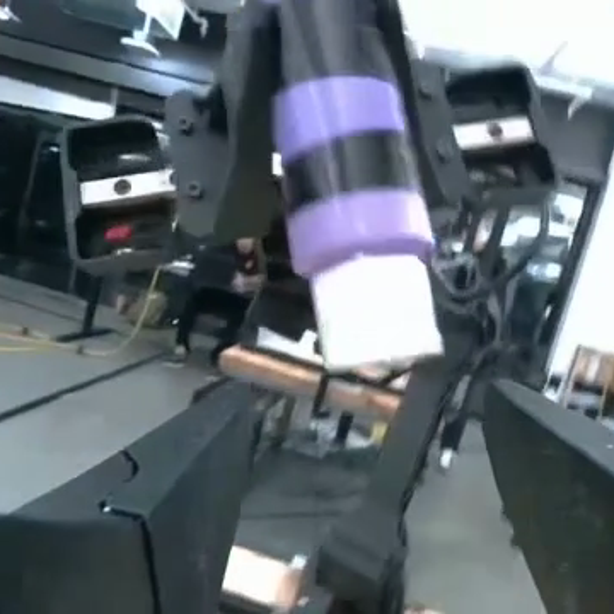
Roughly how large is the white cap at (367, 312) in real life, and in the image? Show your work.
Real size ≈ 2.6 cm
Edge pixels: (318, 320), (431, 302)
Size in the image = sqrt((431 - 318)^2 + (320 - 302)^2) = 114 px
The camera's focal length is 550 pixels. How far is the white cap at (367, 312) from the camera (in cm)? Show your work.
Distance = focal length * real size / size in the image = 550 * 2.6 / 114 = 12.5 cm
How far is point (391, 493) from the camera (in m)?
0.550
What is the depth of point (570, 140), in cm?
428.3
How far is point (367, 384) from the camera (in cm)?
191.2
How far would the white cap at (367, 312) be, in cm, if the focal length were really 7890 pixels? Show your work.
Distance = focal length * real size / size in the image = 7890 * 2.6 / 114 = 179.9 cm
